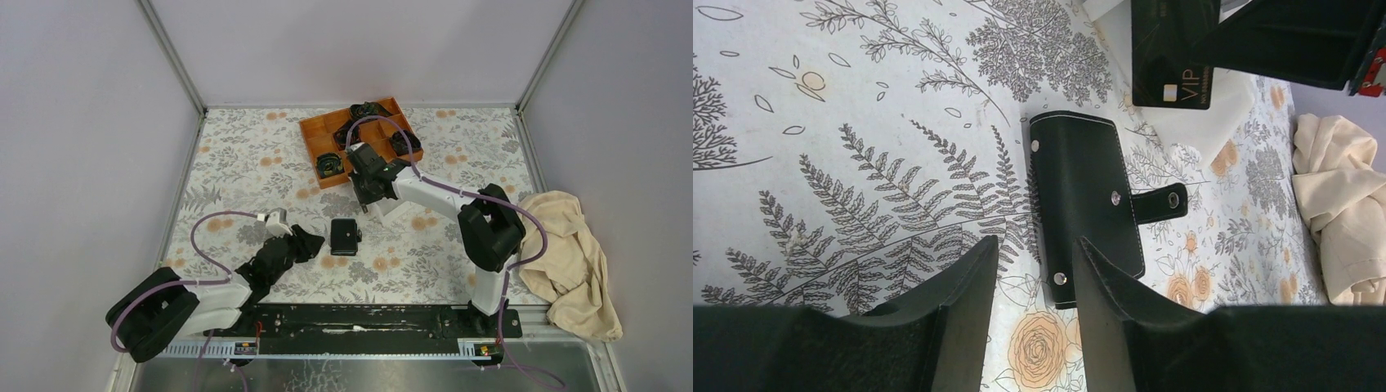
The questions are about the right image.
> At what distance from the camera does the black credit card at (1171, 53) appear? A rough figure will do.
224 mm from the camera.
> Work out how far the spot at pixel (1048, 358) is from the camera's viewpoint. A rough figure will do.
Roughly 186 mm.
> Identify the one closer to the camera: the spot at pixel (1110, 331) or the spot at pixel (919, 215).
Going with the spot at pixel (1110, 331).
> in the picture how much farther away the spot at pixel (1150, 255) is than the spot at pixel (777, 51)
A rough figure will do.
That's about 134 mm.
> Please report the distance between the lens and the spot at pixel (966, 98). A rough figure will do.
Its depth is about 177 mm.
